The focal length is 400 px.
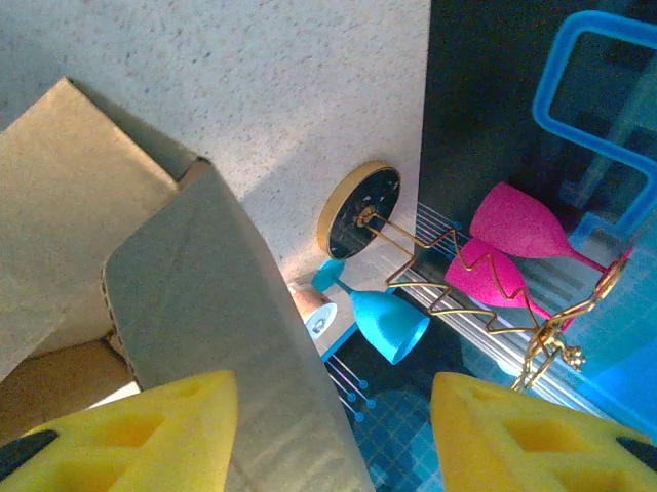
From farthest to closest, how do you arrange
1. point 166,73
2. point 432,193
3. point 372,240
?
point 432,193
point 372,240
point 166,73

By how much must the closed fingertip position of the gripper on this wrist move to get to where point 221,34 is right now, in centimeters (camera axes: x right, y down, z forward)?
(-7.9, -18.8, 19.5)

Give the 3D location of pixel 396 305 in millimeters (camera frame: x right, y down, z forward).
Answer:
(96, 85, 562)

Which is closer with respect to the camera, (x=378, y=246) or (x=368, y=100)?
(x=368, y=100)

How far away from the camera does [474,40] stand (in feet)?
1.420

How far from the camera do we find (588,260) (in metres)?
0.475

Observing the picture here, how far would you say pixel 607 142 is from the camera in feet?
1.333

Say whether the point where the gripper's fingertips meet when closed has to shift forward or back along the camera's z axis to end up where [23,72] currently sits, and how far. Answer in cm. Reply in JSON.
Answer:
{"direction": "forward", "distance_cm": 12.6}

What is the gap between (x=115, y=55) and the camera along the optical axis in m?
0.247

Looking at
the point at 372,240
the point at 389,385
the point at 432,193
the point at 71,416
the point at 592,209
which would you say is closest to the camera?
the point at 71,416

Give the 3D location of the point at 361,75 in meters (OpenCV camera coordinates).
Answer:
(0.036, -0.181, 0.424)

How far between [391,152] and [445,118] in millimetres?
84

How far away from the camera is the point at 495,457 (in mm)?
59

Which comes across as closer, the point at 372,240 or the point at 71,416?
the point at 71,416

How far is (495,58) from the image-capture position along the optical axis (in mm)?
430

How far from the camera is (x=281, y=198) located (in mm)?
447

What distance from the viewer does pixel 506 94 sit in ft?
1.478

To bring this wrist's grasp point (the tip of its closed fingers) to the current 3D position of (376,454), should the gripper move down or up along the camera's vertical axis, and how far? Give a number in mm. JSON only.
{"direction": "down", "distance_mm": 383}

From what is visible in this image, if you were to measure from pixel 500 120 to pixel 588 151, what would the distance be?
103 millimetres

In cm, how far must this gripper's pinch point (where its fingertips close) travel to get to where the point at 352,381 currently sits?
82.1

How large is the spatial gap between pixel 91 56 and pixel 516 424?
0.932 ft

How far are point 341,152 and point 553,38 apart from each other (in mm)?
239

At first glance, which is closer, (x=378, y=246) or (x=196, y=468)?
(x=196, y=468)

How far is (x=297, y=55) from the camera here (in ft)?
1.144

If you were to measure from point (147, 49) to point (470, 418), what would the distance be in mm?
285

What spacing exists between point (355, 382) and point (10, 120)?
77.8 cm

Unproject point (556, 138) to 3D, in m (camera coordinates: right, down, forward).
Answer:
(0.256, -0.120, 0.444)
